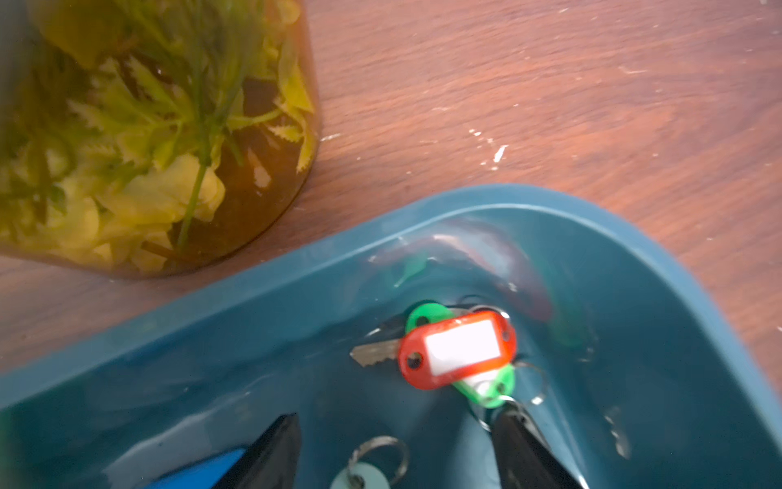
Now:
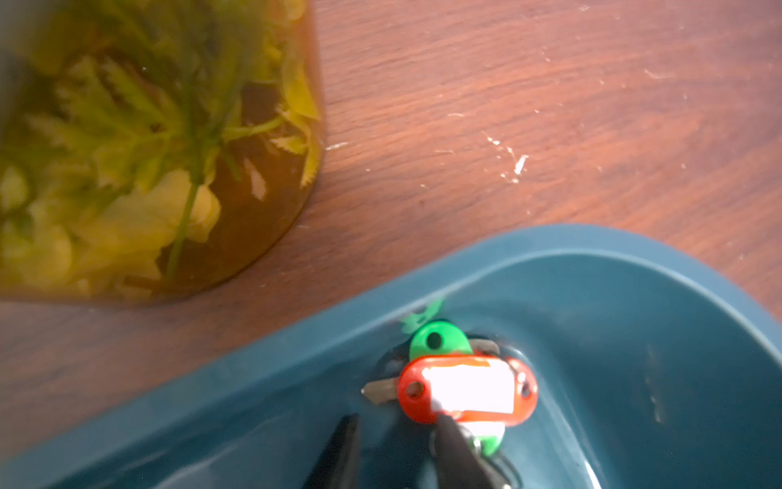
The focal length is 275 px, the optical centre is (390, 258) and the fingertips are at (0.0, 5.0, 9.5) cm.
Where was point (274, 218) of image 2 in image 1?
[272, 200]
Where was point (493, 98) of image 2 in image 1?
[475, 93]
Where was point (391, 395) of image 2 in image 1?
[377, 357]
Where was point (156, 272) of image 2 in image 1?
[168, 243]
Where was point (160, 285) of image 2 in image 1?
[172, 254]
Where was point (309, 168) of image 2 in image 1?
[304, 155]
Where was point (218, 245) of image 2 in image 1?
[222, 224]
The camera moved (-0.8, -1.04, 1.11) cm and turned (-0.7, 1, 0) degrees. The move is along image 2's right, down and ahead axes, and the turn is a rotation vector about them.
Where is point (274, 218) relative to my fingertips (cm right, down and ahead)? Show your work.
Match in image 1: (272, 200)
Lens distortion: small
Corrected for the turn = (272, 200) rotated by (0.7, -1, 0) degrees = (266, 196)
Parallax in y = 196 - 218 = -22 px
Pixels from centre = 196 - 258 = -62 px
Depth = (focal length * move down - pixels from centre * move ahead) / parallax = (275 * (-1.04) - (-62) * 1.11) / (-22) = (-286 - (-68.82)) / (-22) = -217.18 / (-22) = 9.9 cm
Right of the camera = (x - centre x) * depth / focal length = (274 - 390) * 9.9 / 275 = -4.2 cm
Down from the camera = (y - centre y) * depth / focal length = (218 - 258) * 9.9 / 275 = -1.4 cm
Offset = (right, down, depth) - fingertips = (-4.2, -1.4, 9.9) - (0.0, 5.0, 9.5) = (-4.2, -6.4, 0.4) cm
If I closed now, would that point be between the fingertips? no
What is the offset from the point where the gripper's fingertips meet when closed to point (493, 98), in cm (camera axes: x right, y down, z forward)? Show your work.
Match in image 1: (475, 93)
Lens distortion: small
Corrected for the turn = (475, 93) rotated by (0.7, -1, 0) degrees = (470, 89)
Parallax in x = 470 - 493 = -23 px
Pixels from centre = 470 - 390 = 80 px
Depth = (focal length * move right - pixels from centre * move ahead) / parallax = (275 * (-0.8) - 80 * 1.11) / (-23) = (-220 - 88.8) / (-23) = -308.8 / (-23) = 13.4 cm
Right of the camera: about 5.0 cm
Down from the camera: about -7.4 cm
Offset = (right, down, depth) - fingertips = (5.0, -7.4, 13.4) - (0.0, 5.0, 9.5) = (5.0, -12.4, 3.9) cm
If I closed now, would that point be between the fingertips? no
